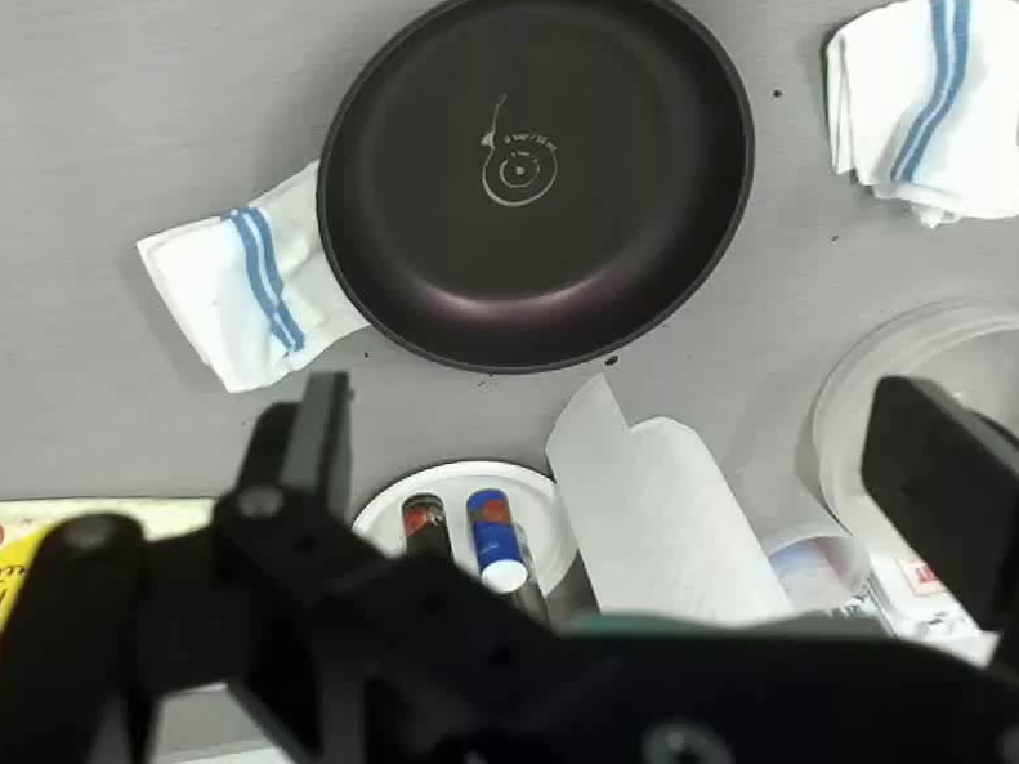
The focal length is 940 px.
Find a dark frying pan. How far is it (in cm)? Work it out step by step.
Location: (536, 223)
Edges: (393, 342), (678, 4)
Size in the image = sqrt((678 - 393)**2 + (342 - 4)**2) = 442 px
Actual size ~ 31.6 cm
Distance from the camera = focal length * actual size / size in the image = 940 * 31.6 / 442 = 67.2 cm
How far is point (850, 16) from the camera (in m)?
0.68
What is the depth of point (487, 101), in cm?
68.2
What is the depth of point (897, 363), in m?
0.83
